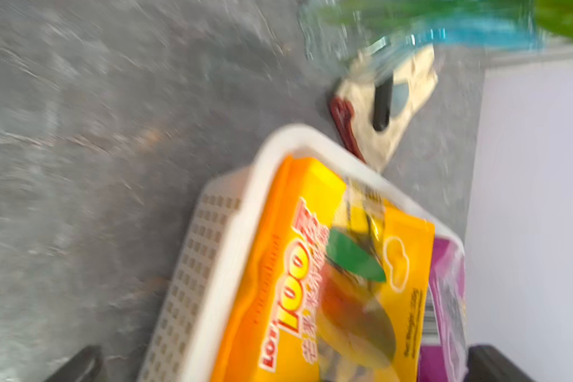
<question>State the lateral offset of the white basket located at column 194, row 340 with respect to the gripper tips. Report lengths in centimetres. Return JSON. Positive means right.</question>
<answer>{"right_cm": -4.1}</answer>
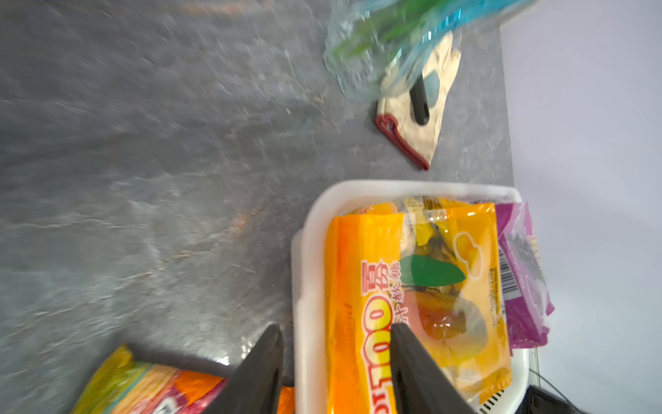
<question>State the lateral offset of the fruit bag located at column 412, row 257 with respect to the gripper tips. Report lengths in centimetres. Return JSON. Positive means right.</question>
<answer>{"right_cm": 5.2}</answer>
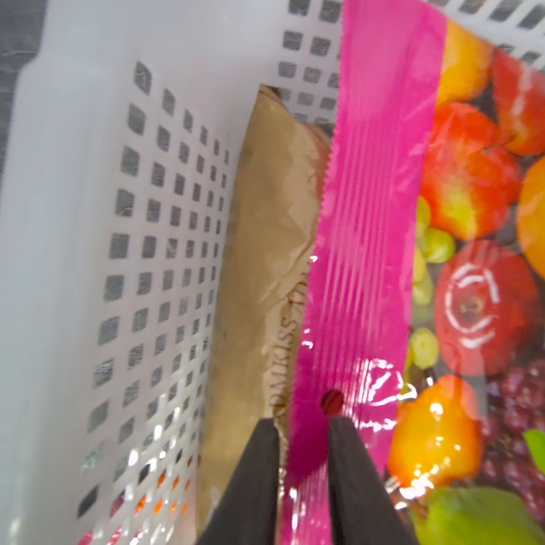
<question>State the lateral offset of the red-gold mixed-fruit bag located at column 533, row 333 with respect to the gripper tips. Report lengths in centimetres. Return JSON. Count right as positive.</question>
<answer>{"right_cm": 7.9}</answer>
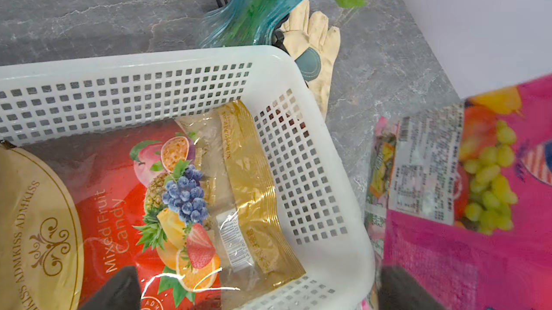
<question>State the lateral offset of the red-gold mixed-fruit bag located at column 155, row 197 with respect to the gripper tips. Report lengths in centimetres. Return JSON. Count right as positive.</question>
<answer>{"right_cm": -9.5}</answer>
